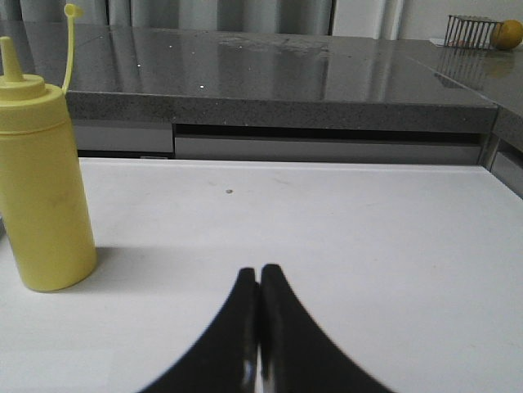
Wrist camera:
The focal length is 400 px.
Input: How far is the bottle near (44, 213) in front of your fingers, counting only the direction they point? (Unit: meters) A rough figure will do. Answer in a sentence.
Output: Looking down the gripper's axis, the fingertips are behind the bottle near (44, 213) by 0.18 m.
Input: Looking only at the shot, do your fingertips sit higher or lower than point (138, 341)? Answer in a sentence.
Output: In the shot, the fingertips appear higher than point (138, 341).
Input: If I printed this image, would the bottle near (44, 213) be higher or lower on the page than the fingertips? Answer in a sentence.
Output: In the image, the bottle near (44, 213) appears higher than the fingertips.
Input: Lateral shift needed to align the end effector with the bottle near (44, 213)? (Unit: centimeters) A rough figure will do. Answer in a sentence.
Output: Taken left-right from the claw, the bottle near (44, 213) is located 17 cm left.
